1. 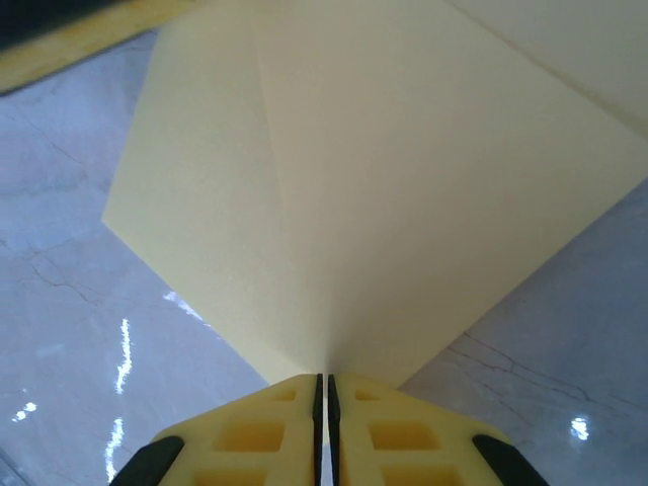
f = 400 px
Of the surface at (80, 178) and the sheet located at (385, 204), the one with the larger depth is the surface at (80, 178).
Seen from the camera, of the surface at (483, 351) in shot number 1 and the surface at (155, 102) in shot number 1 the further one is the surface at (155, 102) in shot number 1.
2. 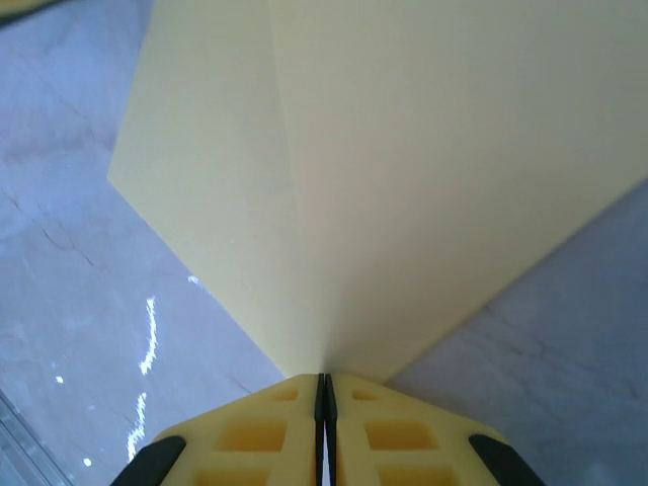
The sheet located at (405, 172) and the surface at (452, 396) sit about 0.044m from each other.
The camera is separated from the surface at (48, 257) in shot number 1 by 0.147m.
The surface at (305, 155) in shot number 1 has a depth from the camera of 0.085m.
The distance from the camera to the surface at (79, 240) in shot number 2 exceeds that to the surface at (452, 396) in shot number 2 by 0.062m.
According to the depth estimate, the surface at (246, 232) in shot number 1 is 0.099m from the camera.
